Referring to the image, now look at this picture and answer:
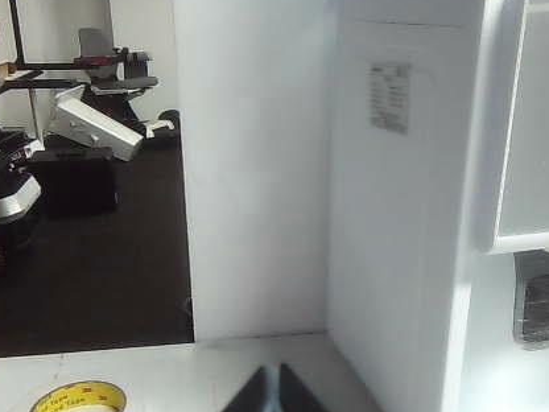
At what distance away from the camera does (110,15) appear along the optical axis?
3.611 metres

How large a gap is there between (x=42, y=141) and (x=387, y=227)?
3.140 metres

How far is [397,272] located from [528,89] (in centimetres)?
18.4

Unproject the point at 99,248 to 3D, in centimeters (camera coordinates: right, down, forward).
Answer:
(-75.0, 18.4, 255.8)

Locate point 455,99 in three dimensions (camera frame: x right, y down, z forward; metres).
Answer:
(0.111, -0.065, 0.372)

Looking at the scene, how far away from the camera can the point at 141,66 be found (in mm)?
3591

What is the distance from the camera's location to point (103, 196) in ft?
9.893

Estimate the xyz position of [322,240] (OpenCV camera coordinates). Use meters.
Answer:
(0.053, 0.038, 0.652)

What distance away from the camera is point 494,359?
19.24 inches

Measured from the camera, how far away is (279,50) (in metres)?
0.579

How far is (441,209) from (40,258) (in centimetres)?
235.8

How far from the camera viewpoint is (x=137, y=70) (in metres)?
3.588

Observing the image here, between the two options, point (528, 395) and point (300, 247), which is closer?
point (528, 395)

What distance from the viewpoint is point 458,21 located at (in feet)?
1.180

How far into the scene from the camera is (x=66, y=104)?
3380 millimetres

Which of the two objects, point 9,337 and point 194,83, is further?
point 9,337

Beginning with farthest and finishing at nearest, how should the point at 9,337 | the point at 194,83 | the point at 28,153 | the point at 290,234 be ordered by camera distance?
1. the point at 28,153
2. the point at 9,337
3. the point at 290,234
4. the point at 194,83

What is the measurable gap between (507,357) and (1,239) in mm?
2284

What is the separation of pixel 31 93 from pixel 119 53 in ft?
1.902

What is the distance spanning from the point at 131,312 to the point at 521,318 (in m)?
1.794

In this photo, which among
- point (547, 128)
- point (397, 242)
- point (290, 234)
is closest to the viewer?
point (547, 128)

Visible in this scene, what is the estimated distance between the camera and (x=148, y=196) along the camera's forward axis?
10.309ft

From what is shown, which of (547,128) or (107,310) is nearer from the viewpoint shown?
(547,128)
